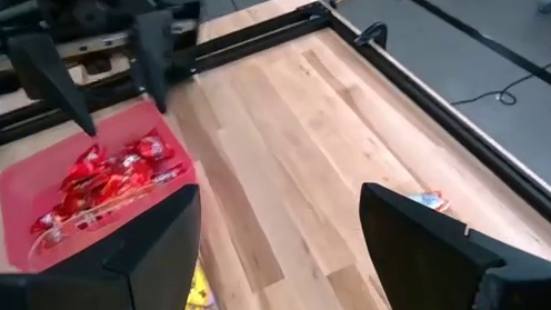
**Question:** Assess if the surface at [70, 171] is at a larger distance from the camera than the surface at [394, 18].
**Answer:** No.

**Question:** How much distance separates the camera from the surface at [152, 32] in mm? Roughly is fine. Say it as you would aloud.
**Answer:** Two hundred sixty-three millimetres.

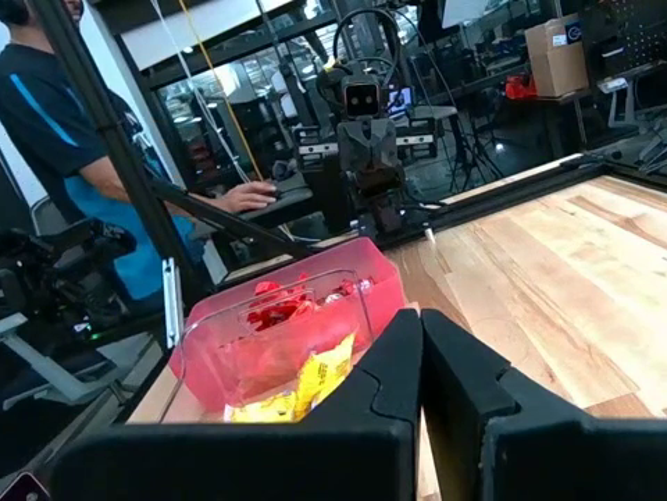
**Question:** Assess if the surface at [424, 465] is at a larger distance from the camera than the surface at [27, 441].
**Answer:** No.

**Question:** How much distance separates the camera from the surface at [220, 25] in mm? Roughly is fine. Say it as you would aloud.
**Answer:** Three thousand five hundred eight millimetres.

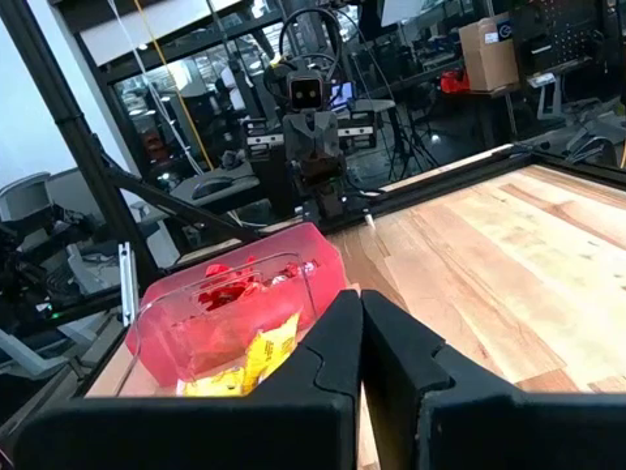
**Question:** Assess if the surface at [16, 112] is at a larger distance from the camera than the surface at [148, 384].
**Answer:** Yes.

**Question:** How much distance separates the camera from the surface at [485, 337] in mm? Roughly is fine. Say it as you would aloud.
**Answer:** Three hundred seventy millimetres.

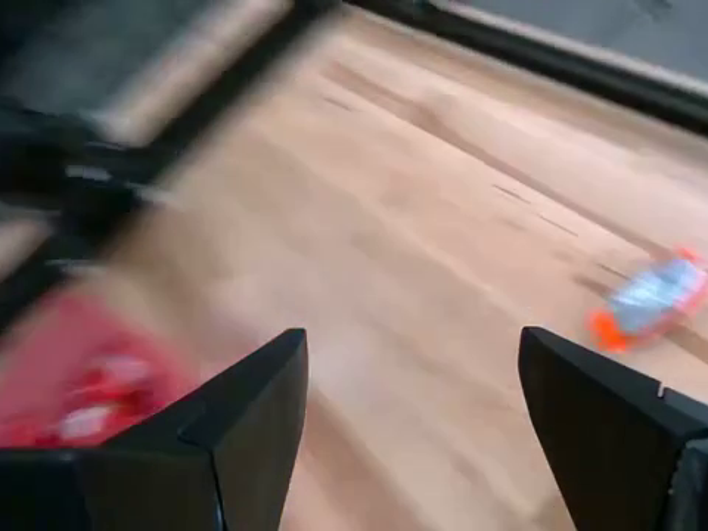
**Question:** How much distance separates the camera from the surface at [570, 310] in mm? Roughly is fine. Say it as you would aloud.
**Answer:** Three hundred nine millimetres.

